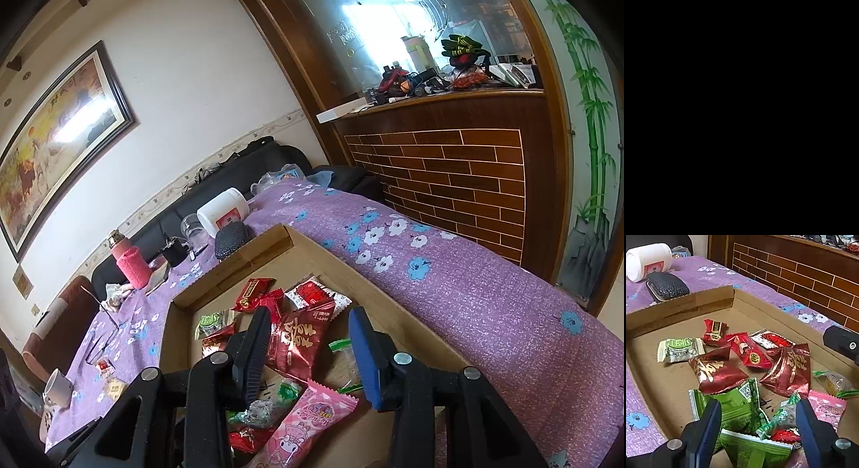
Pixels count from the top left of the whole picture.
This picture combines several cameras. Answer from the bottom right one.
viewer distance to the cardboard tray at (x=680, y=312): 30.3 centimetres
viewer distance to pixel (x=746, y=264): 121.3 centimetres
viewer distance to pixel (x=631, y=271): 43.0 centimetres
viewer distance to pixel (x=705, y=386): 18.0 centimetres
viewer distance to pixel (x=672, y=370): 22.3 centimetres
